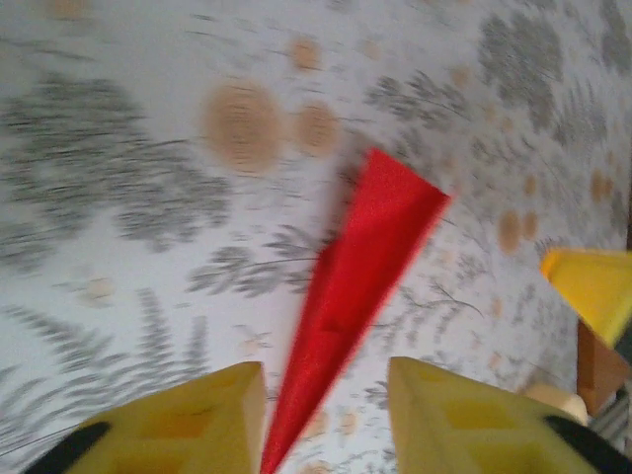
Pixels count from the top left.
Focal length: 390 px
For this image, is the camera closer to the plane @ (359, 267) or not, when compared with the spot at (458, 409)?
no

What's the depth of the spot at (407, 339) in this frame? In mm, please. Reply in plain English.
The distance from the camera to the spot at (407, 339) is 261 millimetres.

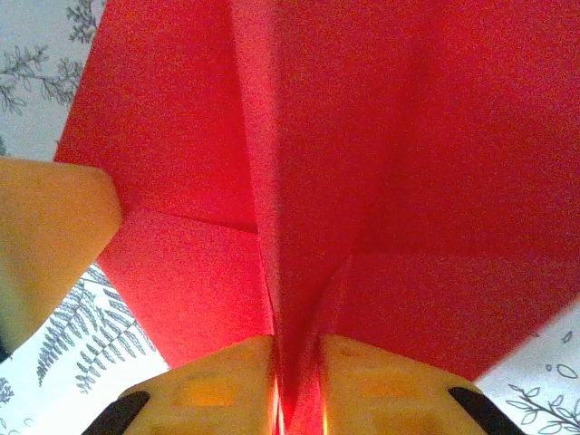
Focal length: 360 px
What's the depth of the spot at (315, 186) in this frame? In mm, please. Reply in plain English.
The distance from the camera to the spot at (315, 186) is 94 millimetres.

